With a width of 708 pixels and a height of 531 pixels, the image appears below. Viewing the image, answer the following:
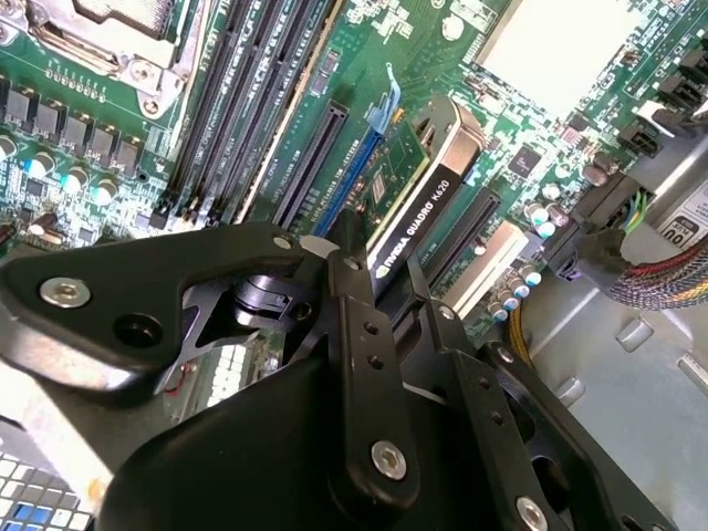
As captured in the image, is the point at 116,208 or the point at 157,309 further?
the point at 116,208

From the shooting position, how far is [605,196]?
0.197 meters

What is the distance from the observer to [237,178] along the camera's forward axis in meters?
0.194

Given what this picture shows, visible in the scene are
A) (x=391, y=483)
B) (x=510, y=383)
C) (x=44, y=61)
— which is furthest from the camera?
(x=44, y=61)

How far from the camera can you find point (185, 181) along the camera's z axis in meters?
0.193

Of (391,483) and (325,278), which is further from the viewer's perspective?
(325,278)

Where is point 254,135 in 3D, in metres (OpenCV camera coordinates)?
(-0.041, -0.055, 0.185)

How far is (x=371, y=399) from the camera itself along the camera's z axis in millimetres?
72

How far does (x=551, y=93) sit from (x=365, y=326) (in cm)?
14.4

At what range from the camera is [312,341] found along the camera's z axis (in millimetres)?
100

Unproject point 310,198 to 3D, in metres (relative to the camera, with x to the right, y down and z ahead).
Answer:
(-0.020, -0.030, 0.202)

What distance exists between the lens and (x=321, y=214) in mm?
206

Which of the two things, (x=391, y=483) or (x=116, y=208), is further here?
(x=116, y=208)

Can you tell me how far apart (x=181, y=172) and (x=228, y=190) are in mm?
21

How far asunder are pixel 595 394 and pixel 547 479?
11.6cm

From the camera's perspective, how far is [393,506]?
58 millimetres

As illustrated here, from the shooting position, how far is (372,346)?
8.6 cm

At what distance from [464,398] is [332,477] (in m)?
0.034

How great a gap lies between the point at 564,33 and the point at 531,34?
0.043 ft

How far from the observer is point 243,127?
7.19 inches

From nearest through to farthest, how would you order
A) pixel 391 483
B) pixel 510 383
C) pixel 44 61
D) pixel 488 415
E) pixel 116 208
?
pixel 391 483
pixel 488 415
pixel 510 383
pixel 44 61
pixel 116 208

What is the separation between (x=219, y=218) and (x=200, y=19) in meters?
0.081

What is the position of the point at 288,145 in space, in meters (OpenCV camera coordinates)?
(-0.028, -0.051, 0.189)
